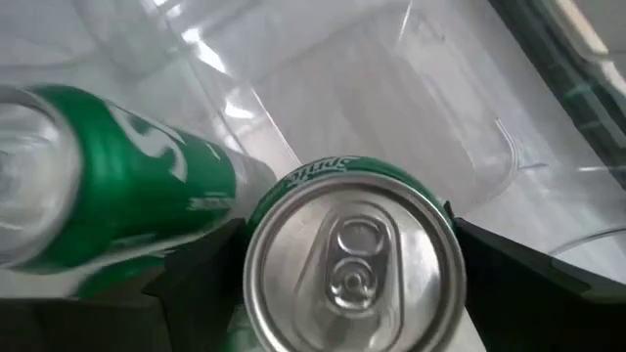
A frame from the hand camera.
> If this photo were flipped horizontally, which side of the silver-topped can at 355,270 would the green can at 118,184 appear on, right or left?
right
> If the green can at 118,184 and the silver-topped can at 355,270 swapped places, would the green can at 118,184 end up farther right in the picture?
yes
